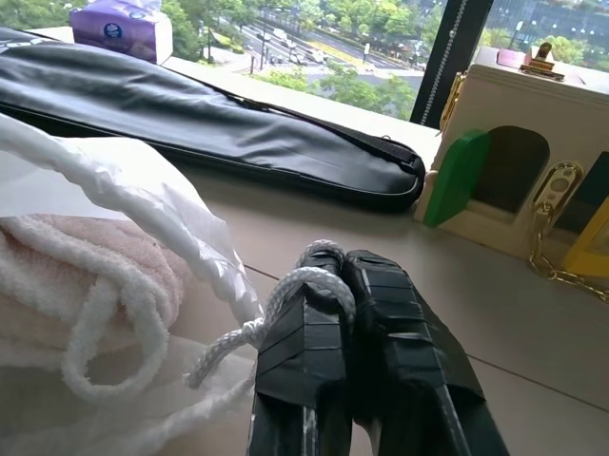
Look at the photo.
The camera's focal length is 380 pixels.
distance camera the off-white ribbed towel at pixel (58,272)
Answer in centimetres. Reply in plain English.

From the viewpoint of this photo, the off-white ribbed towel at pixel (58,272) is 12.7 centimetres away.

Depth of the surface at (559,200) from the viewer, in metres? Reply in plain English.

Relative to the camera, the surface at (559,200) sits at a depth of 0.259 metres.

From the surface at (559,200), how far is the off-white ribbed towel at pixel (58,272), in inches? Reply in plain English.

The distance of the surface at (559,200) from the off-white ribbed towel at pixel (58,272) is about 11.6 inches.

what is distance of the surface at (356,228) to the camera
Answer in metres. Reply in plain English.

In camera coordinates, the surface at (356,228) has a depth of 0.295 metres.

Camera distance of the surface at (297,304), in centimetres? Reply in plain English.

In this image, the depth of the surface at (297,304) is roughly 6.8 centimetres.

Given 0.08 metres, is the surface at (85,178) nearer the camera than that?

Nope

